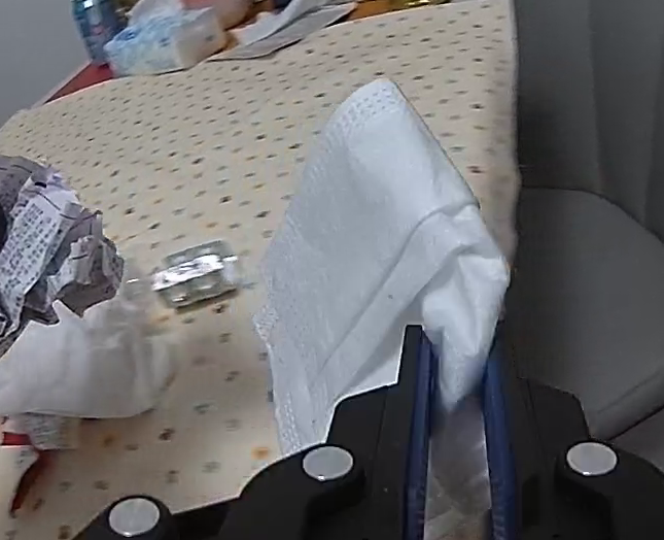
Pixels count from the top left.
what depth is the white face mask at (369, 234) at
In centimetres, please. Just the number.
14.3
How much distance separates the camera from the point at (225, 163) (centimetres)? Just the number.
49.9
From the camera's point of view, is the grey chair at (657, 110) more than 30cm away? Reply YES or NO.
YES.
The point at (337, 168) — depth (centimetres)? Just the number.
15.4
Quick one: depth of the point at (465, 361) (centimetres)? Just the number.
11.4
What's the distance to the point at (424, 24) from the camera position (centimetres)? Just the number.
60.7
